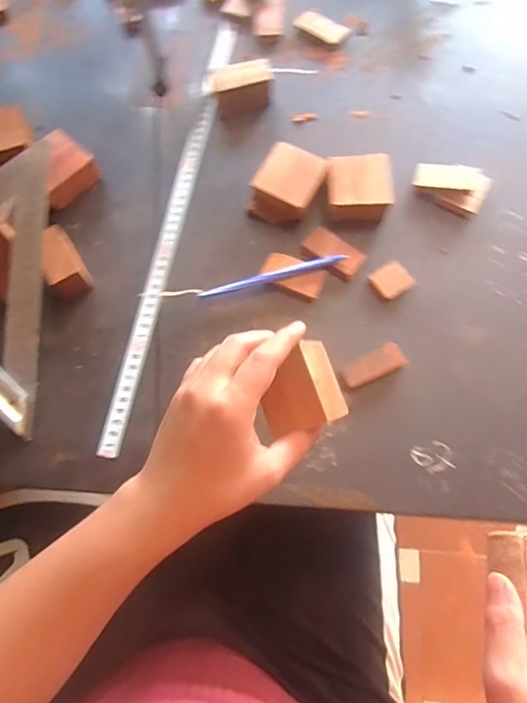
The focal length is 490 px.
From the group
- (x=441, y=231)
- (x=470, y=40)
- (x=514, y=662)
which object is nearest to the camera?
(x=514, y=662)

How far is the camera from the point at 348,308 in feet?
1.510

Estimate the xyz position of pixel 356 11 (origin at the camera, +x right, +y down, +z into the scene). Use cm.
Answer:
(10.9, -39.7, 57.6)

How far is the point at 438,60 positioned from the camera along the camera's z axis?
1.786 ft

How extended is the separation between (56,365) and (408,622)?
1.050 metres

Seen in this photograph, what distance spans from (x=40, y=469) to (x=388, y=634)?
361mm

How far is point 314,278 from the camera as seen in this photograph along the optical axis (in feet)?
1.502

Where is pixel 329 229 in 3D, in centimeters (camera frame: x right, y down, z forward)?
(6.4, -11.8, 47.7)

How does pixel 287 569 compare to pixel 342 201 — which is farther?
pixel 287 569

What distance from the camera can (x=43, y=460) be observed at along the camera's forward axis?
41.3 centimetres

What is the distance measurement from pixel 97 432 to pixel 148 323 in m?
0.107

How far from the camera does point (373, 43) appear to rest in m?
0.556

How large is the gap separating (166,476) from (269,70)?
43.3 cm

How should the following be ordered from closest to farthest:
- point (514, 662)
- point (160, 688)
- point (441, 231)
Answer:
point (514, 662)
point (160, 688)
point (441, 231)

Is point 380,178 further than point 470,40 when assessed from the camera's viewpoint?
No

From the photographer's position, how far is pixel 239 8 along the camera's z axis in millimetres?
565

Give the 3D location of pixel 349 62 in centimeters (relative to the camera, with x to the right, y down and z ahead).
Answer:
(9.5, -32.1, 54.8)

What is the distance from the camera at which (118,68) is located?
0.545 meters

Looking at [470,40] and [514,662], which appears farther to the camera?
[470,40]

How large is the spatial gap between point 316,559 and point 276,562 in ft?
0.144

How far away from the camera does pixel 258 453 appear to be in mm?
326

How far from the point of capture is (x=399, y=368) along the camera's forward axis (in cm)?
42.5

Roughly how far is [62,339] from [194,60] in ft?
1.123
